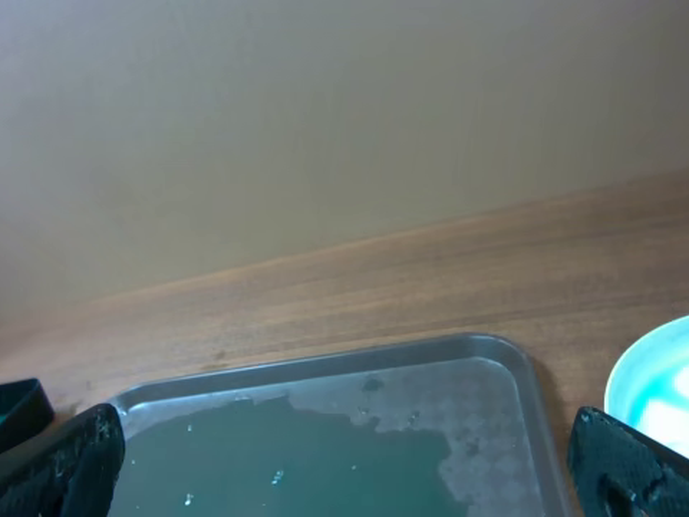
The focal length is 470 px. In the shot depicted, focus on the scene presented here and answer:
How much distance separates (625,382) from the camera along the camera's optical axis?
10.83 inches

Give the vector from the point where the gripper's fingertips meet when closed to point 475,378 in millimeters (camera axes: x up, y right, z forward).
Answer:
(-55, 98, 253)

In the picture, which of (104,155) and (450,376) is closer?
(450,376)

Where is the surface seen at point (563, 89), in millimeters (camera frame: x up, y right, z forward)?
(187, 243, 512)

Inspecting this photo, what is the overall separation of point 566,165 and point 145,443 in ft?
1.76

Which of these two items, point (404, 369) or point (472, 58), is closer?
point (404, 369)

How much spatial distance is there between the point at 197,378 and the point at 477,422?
0.27 m

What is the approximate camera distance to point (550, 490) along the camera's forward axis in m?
0.25

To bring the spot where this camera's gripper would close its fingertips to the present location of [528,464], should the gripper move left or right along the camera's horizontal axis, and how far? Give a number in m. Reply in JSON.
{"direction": "right", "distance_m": 0.109}

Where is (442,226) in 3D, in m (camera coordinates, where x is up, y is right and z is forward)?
(0.042, 0.128, 0.605)

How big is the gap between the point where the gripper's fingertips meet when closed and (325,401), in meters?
0.30

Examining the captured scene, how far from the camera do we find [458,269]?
49.8 centimetres

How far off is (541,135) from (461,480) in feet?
1.35

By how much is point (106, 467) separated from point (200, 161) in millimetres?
586

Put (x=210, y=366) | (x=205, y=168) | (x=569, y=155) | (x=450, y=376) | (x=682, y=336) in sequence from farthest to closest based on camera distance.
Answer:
1. (x=205, y=168)
2. (x=569, y=155)
3. (x=210, y=366)
4. (x=450, y=376)
5. (x=682, y=336)

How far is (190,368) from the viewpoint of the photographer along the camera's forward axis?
1.625 feet

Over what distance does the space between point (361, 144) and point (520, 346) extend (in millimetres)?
333

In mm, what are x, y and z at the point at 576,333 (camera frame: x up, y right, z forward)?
(-58, 179, 358)

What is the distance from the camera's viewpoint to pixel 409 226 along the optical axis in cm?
62.5

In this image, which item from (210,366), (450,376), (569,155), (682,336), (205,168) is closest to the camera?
(682,336)

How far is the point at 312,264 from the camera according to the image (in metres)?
0.63

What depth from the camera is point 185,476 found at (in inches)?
14.01

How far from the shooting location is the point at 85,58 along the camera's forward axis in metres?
0.59

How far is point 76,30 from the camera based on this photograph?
0.57 meters

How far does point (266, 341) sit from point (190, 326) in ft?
0.46

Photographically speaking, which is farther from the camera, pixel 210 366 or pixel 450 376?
pixel 210 366

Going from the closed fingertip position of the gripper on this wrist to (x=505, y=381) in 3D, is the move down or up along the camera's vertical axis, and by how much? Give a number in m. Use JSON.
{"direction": "down", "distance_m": 0.055}
